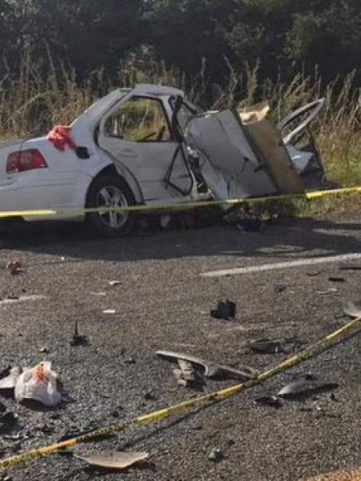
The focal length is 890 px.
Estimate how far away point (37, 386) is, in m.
4.11
